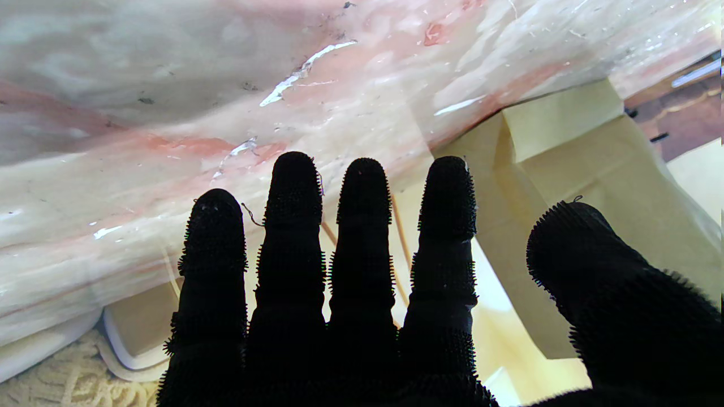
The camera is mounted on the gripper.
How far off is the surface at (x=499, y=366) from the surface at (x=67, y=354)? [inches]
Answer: My estimate is 29.4 in.
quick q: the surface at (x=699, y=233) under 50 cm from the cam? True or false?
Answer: True.
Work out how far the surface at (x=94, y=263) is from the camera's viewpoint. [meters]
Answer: The depth is 0.216 m.
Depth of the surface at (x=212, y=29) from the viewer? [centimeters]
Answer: I'd say 7.7 cm.
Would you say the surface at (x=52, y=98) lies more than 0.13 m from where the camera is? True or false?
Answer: False.
